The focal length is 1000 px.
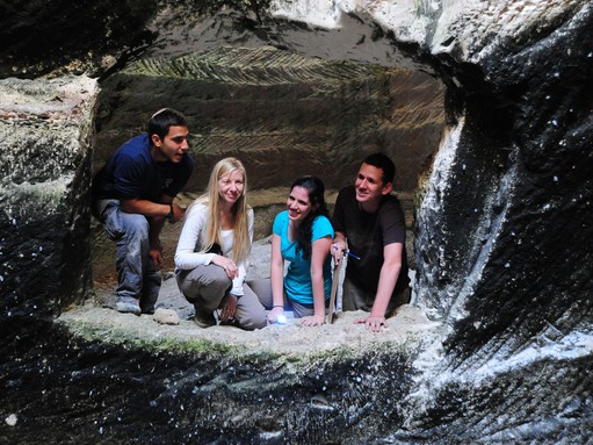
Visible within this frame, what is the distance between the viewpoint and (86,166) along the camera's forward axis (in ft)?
10.7

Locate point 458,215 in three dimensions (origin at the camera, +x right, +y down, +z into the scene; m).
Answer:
(0.55, -0.02, 3.36)

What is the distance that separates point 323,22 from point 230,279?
0.94 meters

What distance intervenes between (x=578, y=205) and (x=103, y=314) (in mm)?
1588

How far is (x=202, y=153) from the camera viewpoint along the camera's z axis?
5478mm

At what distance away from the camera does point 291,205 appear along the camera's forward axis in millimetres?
3707

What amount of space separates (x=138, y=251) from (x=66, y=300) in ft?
1.13

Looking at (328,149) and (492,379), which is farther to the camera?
(328,149)

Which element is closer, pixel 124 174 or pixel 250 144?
pixel 124 174

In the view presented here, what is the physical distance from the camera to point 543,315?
3.31m

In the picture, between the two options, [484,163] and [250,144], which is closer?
[484,163]

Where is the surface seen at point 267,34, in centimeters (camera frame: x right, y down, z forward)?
(-10, -64, 342)

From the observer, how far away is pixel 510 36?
3124mm

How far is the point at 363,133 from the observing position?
579 cm

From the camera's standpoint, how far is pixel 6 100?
10.3 feet

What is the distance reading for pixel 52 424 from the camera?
3.14 meters

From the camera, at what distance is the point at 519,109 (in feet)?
10.4

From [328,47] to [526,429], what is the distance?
1447mm

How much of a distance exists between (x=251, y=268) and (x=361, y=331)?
6.25 feet

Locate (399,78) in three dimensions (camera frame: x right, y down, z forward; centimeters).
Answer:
(59, -82, 570)

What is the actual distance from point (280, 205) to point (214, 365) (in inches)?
101
